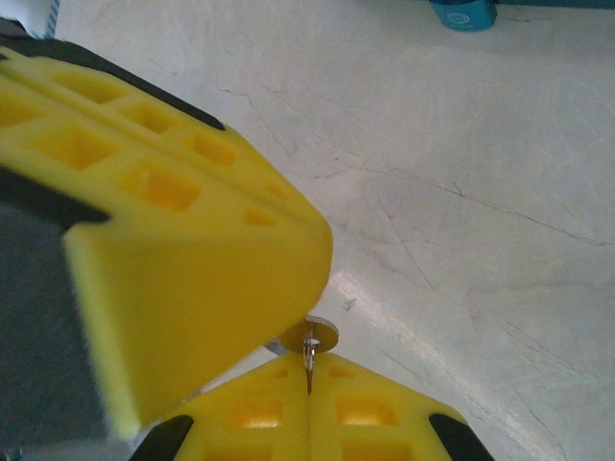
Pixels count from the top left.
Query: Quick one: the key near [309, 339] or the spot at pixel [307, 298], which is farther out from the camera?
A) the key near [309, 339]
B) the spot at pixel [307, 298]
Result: A
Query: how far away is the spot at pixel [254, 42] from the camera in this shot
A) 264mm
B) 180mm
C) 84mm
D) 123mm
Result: A
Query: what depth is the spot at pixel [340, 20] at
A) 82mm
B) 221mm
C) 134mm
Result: B
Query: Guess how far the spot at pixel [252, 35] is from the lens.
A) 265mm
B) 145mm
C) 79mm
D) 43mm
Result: A
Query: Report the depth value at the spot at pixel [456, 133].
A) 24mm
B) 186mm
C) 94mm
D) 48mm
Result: B
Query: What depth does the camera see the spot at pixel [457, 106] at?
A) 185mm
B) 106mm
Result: A
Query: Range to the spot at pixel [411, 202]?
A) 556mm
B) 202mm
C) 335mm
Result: B
